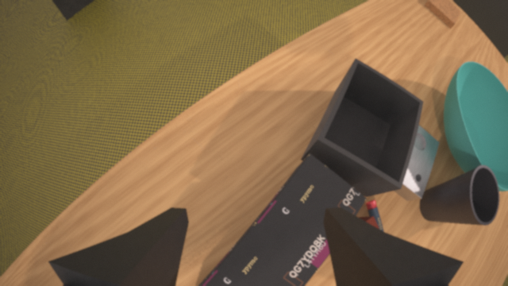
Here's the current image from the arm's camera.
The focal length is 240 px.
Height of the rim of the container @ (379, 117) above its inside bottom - 2.8 in
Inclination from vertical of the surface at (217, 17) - 90°
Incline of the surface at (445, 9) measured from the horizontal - 1°
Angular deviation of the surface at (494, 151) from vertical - 43°
